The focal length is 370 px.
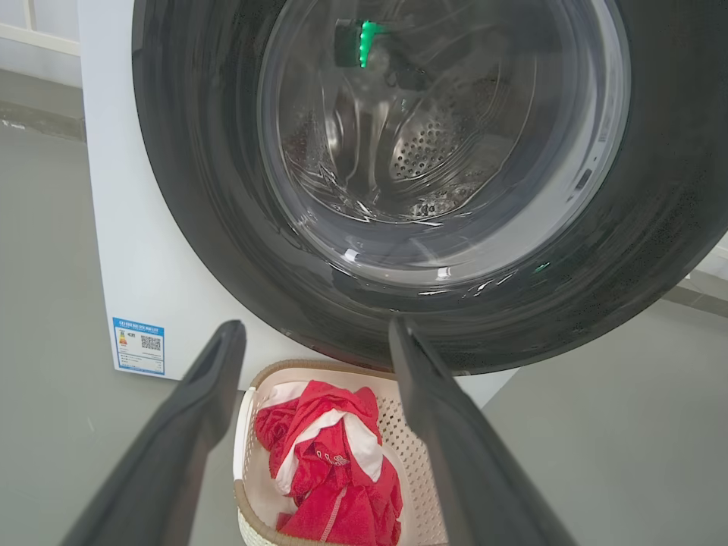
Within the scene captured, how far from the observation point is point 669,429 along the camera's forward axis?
0.88 metres

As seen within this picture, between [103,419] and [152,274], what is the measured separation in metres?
0.24

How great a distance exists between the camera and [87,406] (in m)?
0.49

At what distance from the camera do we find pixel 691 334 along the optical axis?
1244mm

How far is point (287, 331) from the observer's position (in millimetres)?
412

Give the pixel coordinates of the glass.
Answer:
[444,136]

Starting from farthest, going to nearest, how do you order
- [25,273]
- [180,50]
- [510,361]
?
[25,273]
[510,361]
[180,50]

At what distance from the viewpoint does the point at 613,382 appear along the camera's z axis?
0.94 metres

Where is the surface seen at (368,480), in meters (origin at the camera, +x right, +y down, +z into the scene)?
(0.004, 0.246, 0.450)

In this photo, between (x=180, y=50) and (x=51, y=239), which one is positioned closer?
(x=180, y=50)

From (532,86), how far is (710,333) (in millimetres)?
1402

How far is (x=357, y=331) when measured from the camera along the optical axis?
0.43 meters

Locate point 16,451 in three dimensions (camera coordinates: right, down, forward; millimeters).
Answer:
(-438, 228, 421)

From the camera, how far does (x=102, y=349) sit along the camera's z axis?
563 mm

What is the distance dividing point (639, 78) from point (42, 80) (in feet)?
4.59

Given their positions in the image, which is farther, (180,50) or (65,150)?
(65,150)

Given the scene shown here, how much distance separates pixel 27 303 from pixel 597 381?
3.921ft

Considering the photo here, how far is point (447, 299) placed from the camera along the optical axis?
43.1 cm
